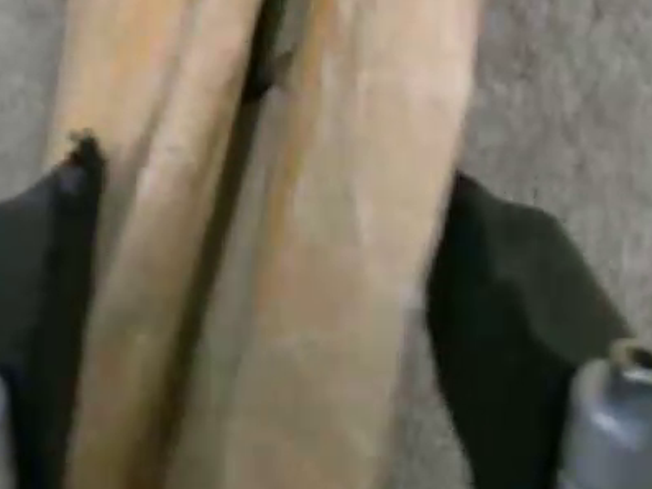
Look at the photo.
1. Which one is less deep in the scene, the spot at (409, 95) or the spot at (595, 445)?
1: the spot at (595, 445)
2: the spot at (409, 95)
1
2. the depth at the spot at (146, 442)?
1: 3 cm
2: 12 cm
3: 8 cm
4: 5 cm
2
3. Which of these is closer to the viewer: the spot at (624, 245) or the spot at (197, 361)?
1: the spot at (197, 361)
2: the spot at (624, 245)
1
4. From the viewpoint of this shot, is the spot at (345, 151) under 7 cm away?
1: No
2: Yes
1
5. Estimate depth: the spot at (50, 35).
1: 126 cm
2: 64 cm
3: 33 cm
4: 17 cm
4
